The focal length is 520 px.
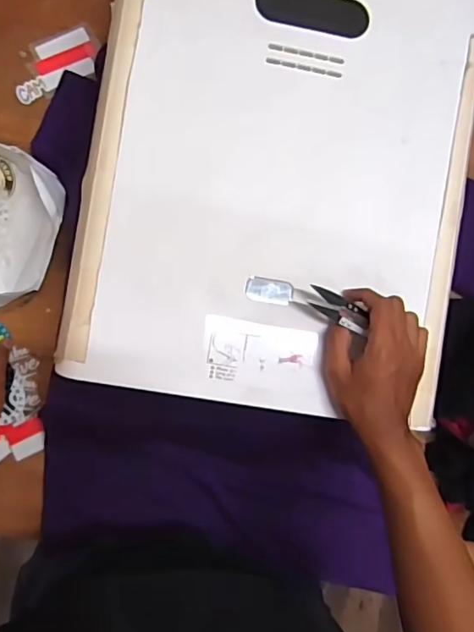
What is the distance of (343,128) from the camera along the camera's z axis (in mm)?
576

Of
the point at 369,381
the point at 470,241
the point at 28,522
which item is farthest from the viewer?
the point at 470,241

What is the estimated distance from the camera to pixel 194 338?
534 mm

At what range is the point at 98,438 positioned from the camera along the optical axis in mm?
655

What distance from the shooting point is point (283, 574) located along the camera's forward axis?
0.668 m

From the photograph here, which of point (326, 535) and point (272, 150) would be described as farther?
point (326, 535)

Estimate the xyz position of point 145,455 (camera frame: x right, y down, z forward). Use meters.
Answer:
(-0.121, 0.184, 0.676)

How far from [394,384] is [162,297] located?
0.242 meters

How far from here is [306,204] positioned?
0.568 metres

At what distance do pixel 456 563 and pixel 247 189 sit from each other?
1.289 ft

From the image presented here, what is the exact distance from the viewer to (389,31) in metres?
0.576

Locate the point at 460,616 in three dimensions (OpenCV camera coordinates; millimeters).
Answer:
(175, 236, 421)

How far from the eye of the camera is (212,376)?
1.749 ft

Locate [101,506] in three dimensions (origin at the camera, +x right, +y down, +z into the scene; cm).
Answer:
(-17.7, 24.8, 66.1)

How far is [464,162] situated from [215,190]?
10.87 inches

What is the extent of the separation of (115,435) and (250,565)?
0.244 metres

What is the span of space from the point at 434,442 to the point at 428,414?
198 millimetres

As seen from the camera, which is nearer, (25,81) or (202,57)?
(202,57)

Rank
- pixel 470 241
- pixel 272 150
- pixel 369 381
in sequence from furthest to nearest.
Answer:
pixel 470 241
pixel 272 150
pixel 369 381

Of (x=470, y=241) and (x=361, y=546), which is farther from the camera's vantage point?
(x=470, y=241)

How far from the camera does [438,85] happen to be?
58.3 centimetres

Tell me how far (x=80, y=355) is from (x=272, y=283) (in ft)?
0.687

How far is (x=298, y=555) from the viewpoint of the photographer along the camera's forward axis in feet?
2.201
